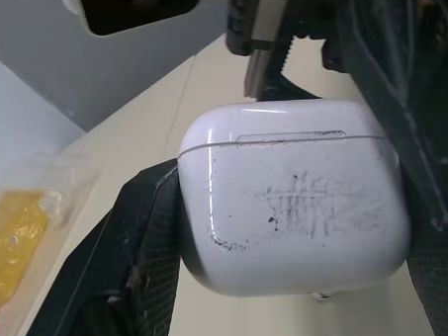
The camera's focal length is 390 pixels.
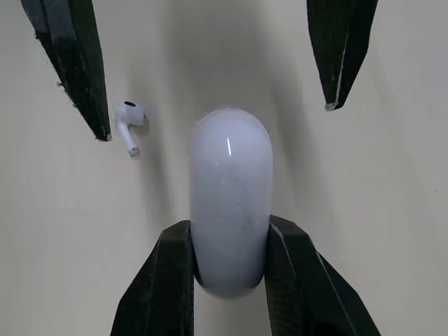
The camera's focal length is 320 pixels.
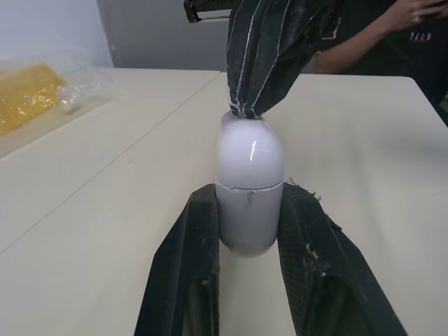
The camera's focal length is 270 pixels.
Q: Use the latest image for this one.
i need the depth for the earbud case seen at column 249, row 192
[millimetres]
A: 73
